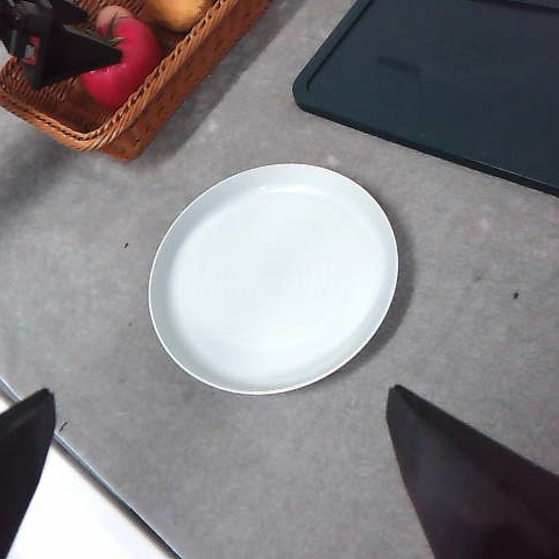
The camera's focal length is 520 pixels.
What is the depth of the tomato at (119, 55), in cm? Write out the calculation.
Real span ≈ 8.1 cm
Edge pixels: (88, 94), (145, 25)
Apparent span = √((145 - 88)² + (94 - 25)²) = 89 px
Distance = focal length · real span / apparent span = 520 · 8.1 / 89 = 47.3 cm
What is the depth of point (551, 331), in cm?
31.5
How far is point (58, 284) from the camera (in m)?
0.466
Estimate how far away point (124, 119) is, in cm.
44.0
